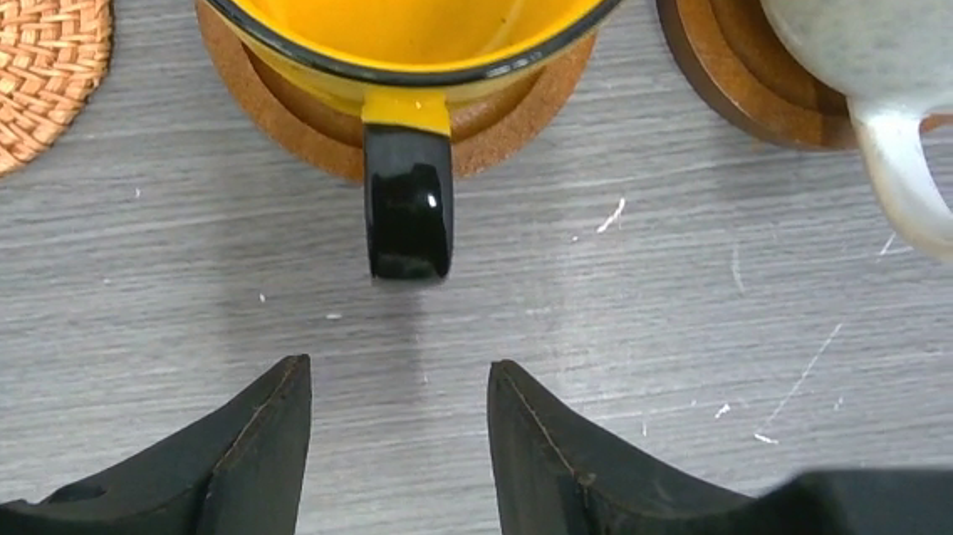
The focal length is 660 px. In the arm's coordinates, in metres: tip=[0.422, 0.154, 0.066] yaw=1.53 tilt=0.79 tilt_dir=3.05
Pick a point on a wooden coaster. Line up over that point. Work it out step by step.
Wooden coaster: at (492, 128)
Spot straight below the gripper: (391, 339)
Gap right in the picture ≈ 0.027 m
Gap up in the picture ≈ 0.060 m
Picture right, in the arm's axes = (cos(yaw), sin(yaw)) = (cos(1.53), sin(1.53)) = (0.041, 0.999)
Picture up, in the arm's axes = (-sin(yaw), cos(yaw)) = (-0.999, 0.041)
Move = gap right · picture right + gap up · picture up = 0.027 · (0.041, 0.999) + 0.060 · (-0.999, 0.041) = (-0.059, 0.029) m
Target = tip + move = (0.422, 0.154) + (-0.059, 0.029) = (0.363, 0.183) m
Length of the move = √((-0.059)² + 0.029²) = 0.066 m
Lined up before moving (within 0.02 m)? 0.066 ≥ 0.02, so no
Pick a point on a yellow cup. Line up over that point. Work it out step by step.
Yellow cup: at (403, 2)
Spot straight below the gripper: (391, 339)
Gap right in the picture ≈ 0.002 m
Gap up in the picture ≈ 0.093 m
Picture right, in the arm's axes = (cos(yaw), sin(yaw)) = (cos(1.53), sin(1.53)) = (0.041, 0.999)
Picture up, in the arm's axes = (-sin(yaw), cos(yaw)) = (-0.999, 0.041)
Move = gap right · picture right + gap up · picture up = 0.002 · (0.041, 0.999) + 0.093 · (-0.999, 0.041) = (-0.093, 0.006) m
Target = tip + move = (0.422, 0.154) + (-0.093, 0.006) = (0.329, 0.160) m
Length of the move = √((-0.093)² + 0.006²) = 0.093 m
Lined up before moving (within 0.02 m)? 0.093 ≥ 0.02, so no
